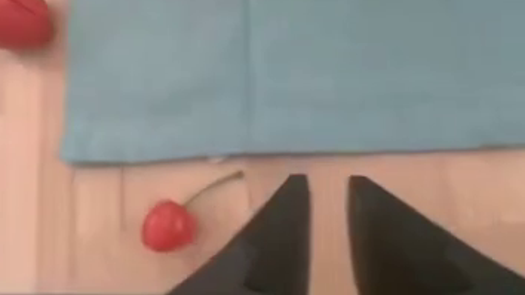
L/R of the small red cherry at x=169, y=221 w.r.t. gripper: Left
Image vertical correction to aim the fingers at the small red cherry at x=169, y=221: Down
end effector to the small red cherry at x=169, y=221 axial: 9.8 centimetres
